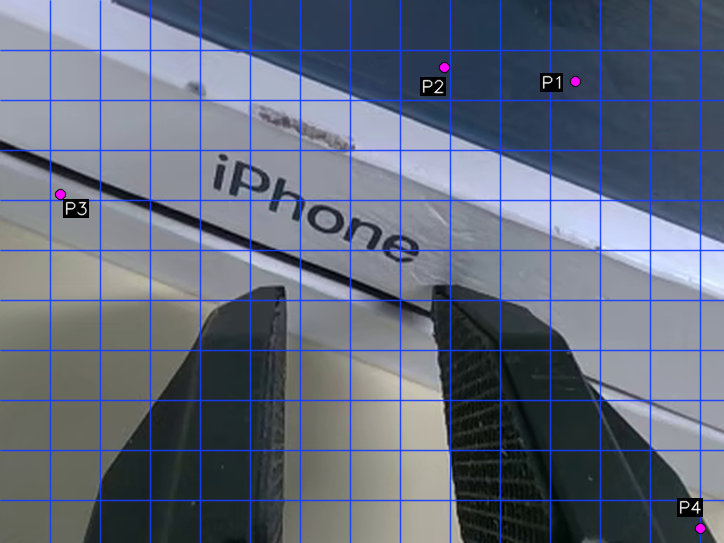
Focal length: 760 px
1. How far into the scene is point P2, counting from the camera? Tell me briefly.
9.9 cm.
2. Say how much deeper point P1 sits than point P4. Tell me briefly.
Around 4.2 cm deeper.
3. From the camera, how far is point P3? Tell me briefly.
Close to 10.8 cm.
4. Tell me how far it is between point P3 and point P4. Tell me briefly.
9.1 cm or so.
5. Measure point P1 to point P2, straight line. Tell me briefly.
Best guess: 2.0 cm.
